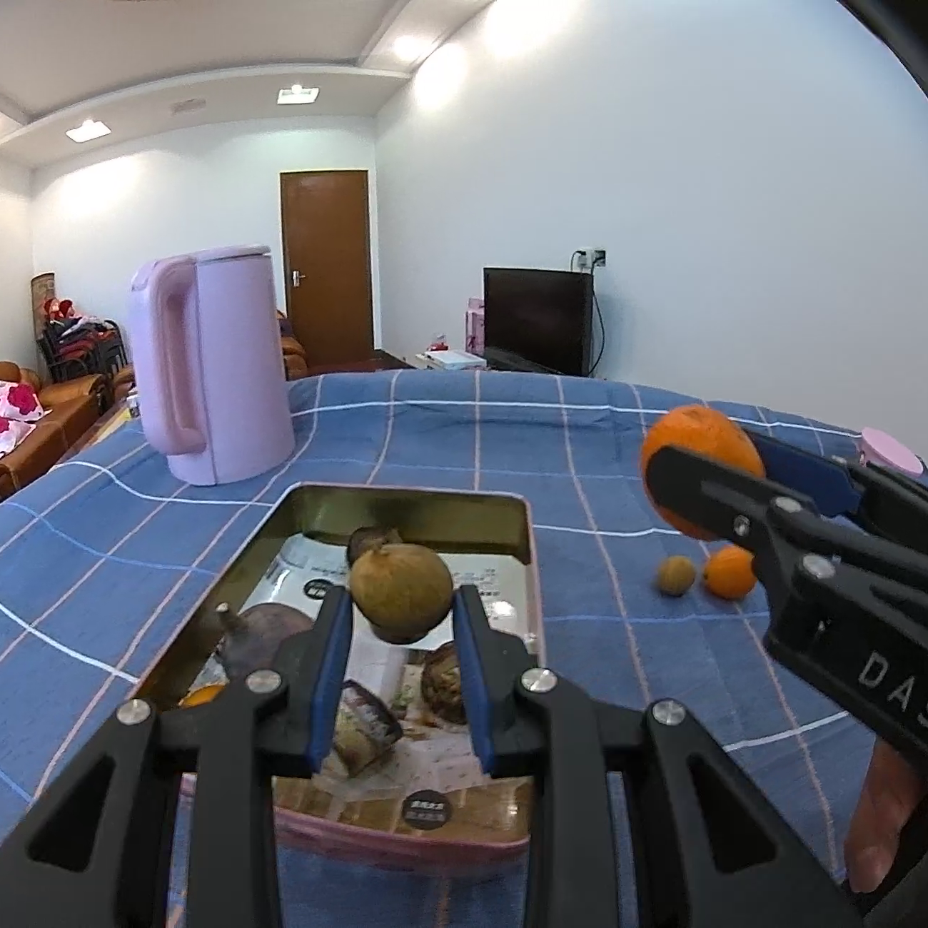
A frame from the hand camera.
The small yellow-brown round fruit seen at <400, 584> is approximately 2.6 centimetres in width.
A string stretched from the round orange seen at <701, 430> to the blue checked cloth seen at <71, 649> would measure 31.4 centimetres.
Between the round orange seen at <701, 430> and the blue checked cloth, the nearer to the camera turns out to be the round orange.
